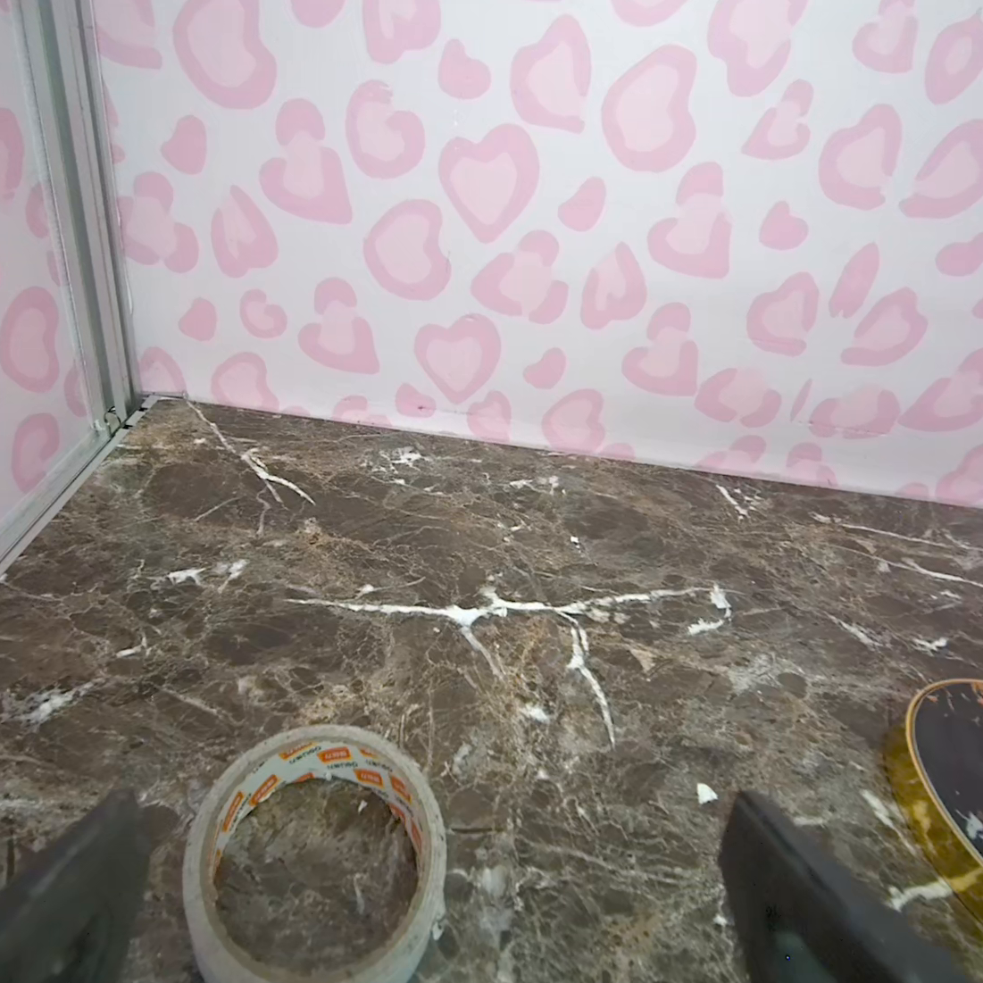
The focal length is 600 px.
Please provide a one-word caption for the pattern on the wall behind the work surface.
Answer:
Hearts
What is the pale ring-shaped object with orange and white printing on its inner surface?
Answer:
It is a roll of tape.
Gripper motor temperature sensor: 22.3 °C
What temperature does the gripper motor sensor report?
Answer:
It reports 22.3 °C.
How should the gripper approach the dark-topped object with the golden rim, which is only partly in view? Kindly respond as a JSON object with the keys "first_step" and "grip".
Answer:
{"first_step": "move right until the whole object is in view", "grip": "gentle"}
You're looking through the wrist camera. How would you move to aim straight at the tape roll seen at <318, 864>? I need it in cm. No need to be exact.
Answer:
Left: 4 cm; down: 14 cm
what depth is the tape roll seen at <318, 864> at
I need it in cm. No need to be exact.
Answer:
23 cm
